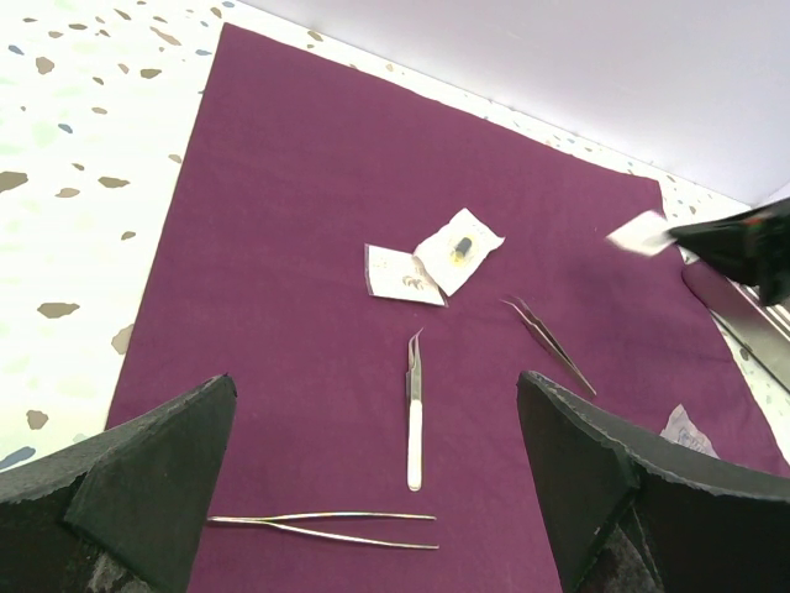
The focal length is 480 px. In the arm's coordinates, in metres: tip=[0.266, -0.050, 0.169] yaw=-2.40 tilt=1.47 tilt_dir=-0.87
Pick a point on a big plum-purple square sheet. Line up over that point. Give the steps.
Big plum-purple square sheet: pixel (316, 159)
Going straight down, the gripper lands at: (269, 498)
Offset right in the picture ≈ -0.003 m
Offset up in the picture ≈ 0.290 m
Picture right, in the arm's axes = (cos(yaw), sin(yaw)) = (cos(-2.40), sin(-2.40)) = (-0.737, -0.675)
Picture up, in the arm's axes = (-sin(yaw), cos(yaw)) = (0.675, -0.737)
Move = offset right · picture right + offset up · picture up = -0.003 · (-0.737, -0.675) + 0.290 · (0.675, -0.737) = (0.198, -0.212) m
Goal = tip + move = (0.266, -0.050) + (0.198, -0.212) = (0.464, -0.262) m
Distance to move = √(0.198² + (-0.212)²) = 0.290 m
Lined up before the move (within 0.02 m)? 0.290 ≥ 0.02, so no
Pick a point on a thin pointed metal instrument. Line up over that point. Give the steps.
Thin pointed metal instrument: pixel (536, 328)
Going straight down, the gripper lands at: (269, 498)
Offset right in the picture ≈ 0.211 m
Offset up in the picture ≈ 0.164 m
Picture right, in the arm's axes = (cos(yaw), sin(yaw)) = (cos(-2.40), sin(-2.40)) = (-0.737, -0.675)
Picture up, in the arm's axes = (-sin(yaw), cos(yaw)) = (0.675, -0.737)
Move = offset right · picture right + offset up · picture up = 0.211 · (-0.737, -0.675) + 0.164 · (0.675, -0.737) = (-0.045, -0.263) m
Goal = tip + move = (0.266, -0.050) + (-0.045, -0.263) = (0.221, -0.313) m
Distance to move = √((-0.045)² + (-0.263)²) = 0.267 m
Lined up before the move (within 0.02 m)? 0.267 ≥ 0.02, so no
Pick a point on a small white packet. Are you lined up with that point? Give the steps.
Small white packet: pixel (451, 253)
Going straight down, the gripper lands at: (269, 498)
Offset right in the picture ≈ 0.128 m
Offset up in the picture ≈ 0.221 m
Picture right, in the arm's axes = (cos(yaw), sin(yaw)) = (cos(-2.40), sin(-2.40)) = (-0.737, -0.675)
Picture up, in the arm's axes = (-sin(yaw), cos(yaw)) = (0.675, -0.737)
Move = offset right · picture right + offset up · picture up = 0.128 · (-0.737, -0.675) + 0.221 · (0.675, -0.737) = (0.055, -0.249) m
Goal = tip + move = (0.266, -0.050) + (0.055, -0.249) = (0.321, -0.299) m
Distance to move = √(0.055² + (-0.249)²) = 0.255 m
Lined up (within 0.02 m)? 0.255 ≥ 0.02, so no
